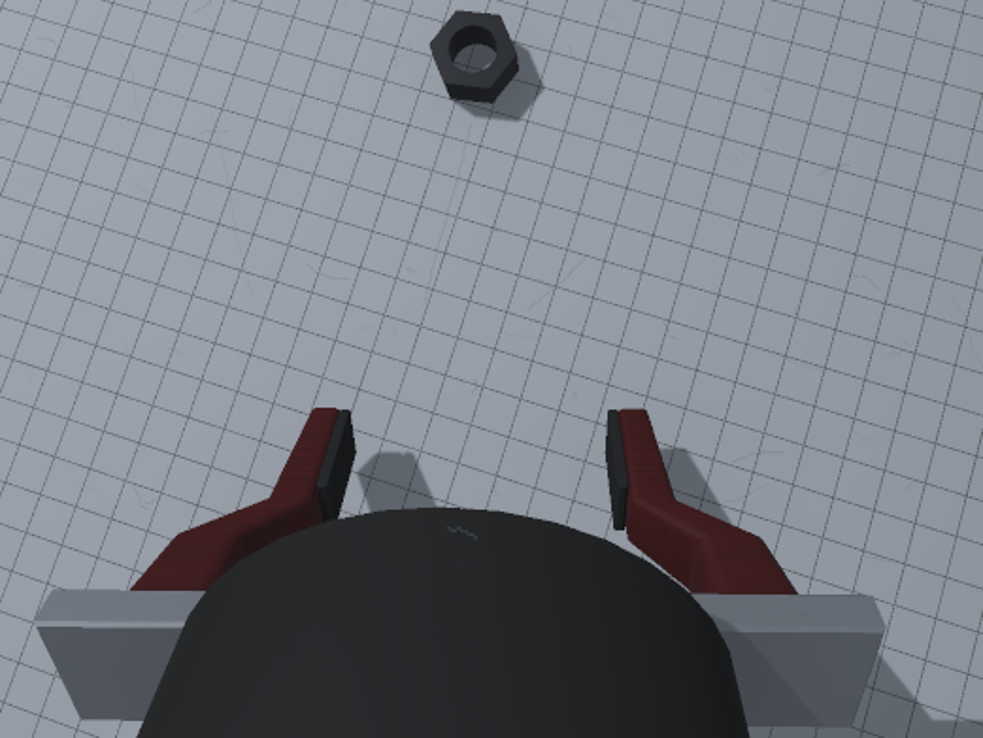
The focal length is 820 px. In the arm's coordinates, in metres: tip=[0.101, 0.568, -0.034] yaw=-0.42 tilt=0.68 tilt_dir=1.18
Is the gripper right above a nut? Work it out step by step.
Nut: at (466, 36)
Where the gripper would land if lowered straight down: (484, 430)
Gap right in the image ≈ -0.003 m
Gap up in the image ≈ 0.083 m
Image right, in the arm's axes = (cos(yaw), sin(yaw)) = (cos(-0.42), sin(-0.42)) = (0.913, -0.408)
Image up, in the arm's axes = (-sin(yaw), cos(yaw)) = (0.408, 0.913)
Move = gap right * image right + gap up * image up = -0.003 * (0.913, -0.408) + 0.083 * (0.408, 0.913) = (0.031, 0.077) m
New position = tip + move = (0.101, 0.568) + (0.031, 0.077) = (0.132, 0.645) m
Length of the move = sqrt(0.031^2 + 0.077^2) = 0.083 m
Lined up (within 0.02 m)? 0.083 >= 0.02, so no
